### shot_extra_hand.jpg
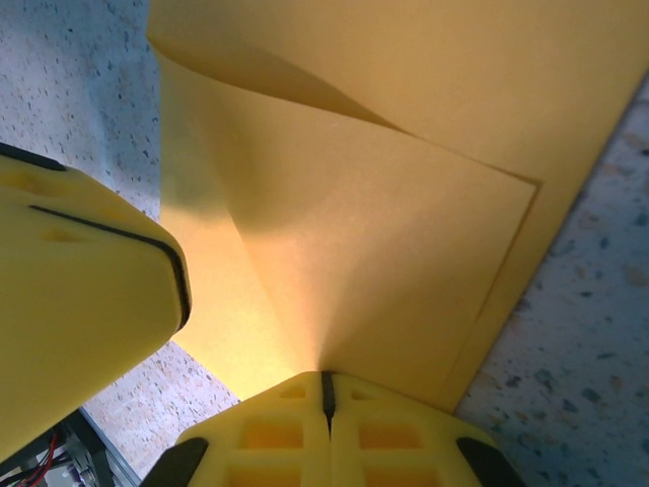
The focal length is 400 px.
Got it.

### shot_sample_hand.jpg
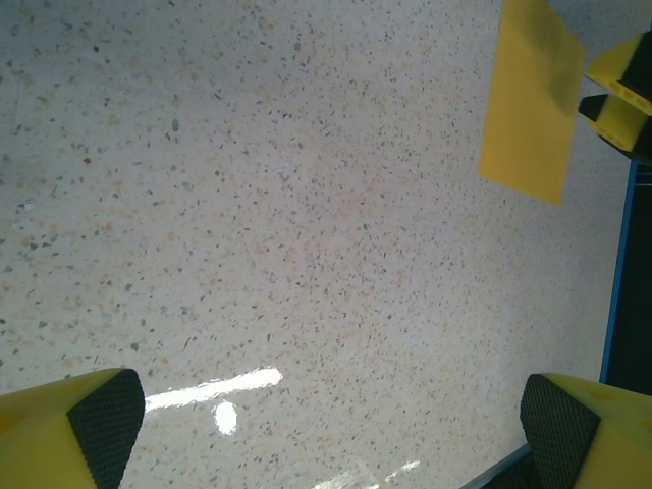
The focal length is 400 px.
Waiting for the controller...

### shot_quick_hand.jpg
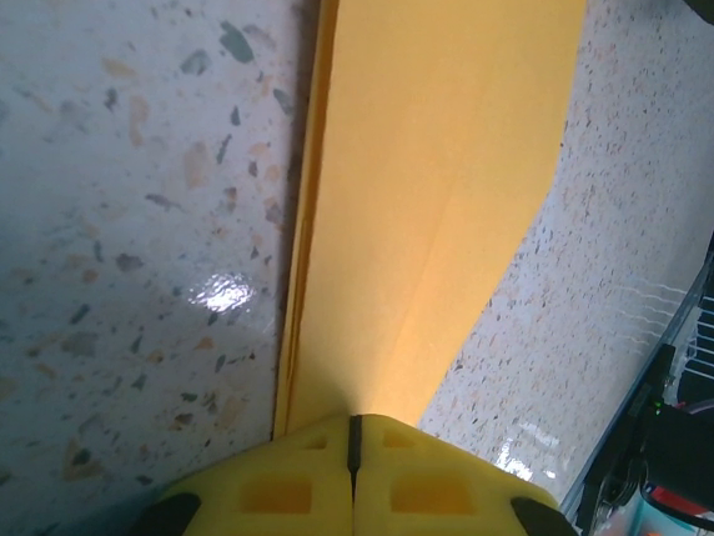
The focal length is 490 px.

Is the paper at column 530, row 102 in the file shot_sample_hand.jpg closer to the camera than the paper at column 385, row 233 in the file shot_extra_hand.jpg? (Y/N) N.
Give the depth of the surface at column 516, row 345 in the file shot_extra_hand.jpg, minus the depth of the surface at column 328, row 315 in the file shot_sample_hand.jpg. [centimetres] -20 cm.
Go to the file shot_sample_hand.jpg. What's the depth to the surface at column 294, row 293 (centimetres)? About 24 cm.
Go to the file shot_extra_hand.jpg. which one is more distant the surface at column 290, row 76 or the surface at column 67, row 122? The surface at column 67, row 122.
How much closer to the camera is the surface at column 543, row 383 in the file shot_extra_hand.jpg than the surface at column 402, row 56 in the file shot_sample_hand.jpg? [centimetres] 21 cm.
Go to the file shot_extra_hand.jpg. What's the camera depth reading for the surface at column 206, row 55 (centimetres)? About 8 cm.
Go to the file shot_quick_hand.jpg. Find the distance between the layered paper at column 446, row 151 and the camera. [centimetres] About 9 cm.
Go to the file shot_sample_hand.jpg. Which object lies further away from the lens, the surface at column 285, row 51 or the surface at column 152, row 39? The surface at column 285, row 51.
